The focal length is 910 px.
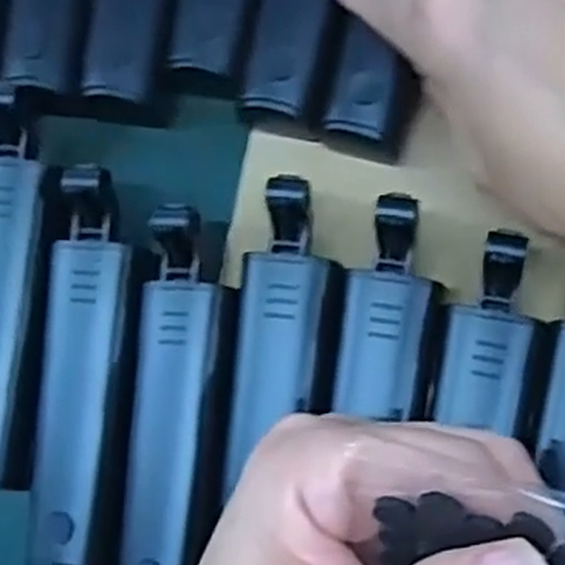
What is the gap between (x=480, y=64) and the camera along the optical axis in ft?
0.755

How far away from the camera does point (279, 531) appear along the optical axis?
209 millimetres

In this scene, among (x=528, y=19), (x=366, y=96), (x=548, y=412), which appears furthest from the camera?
(x=366, y=96)

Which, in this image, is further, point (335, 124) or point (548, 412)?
point (335, 124)

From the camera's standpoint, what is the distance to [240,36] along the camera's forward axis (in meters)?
0.326

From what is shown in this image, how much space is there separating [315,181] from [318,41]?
4.8 cm

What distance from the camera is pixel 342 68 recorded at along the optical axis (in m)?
0.312

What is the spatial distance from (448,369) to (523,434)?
1.25 inches

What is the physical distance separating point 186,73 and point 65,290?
0.086 meters

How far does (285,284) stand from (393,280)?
1.43 inches

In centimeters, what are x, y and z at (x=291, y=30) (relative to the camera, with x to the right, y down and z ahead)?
(0.4, -8.7, 31.8)

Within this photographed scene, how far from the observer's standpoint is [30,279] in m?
0.332

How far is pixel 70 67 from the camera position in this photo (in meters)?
0.340

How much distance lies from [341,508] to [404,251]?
0.110 metres

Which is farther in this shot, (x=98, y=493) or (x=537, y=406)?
(x=98, y=493)

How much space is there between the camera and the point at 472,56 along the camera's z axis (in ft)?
0.756

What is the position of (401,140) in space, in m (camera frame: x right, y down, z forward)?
(0.042, -0.049, 0.316)

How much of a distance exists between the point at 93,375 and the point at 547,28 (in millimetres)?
189

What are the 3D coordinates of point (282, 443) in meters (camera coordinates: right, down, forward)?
(0.000, 0.038, 0.213)

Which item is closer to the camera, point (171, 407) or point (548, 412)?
point (548, 412)

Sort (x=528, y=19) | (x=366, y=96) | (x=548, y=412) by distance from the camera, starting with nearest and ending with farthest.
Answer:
(x=528, y=19) → (x=548, y=412) → (x=366, y=96)

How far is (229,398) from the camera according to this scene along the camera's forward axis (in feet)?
1.005

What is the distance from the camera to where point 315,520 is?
208mm
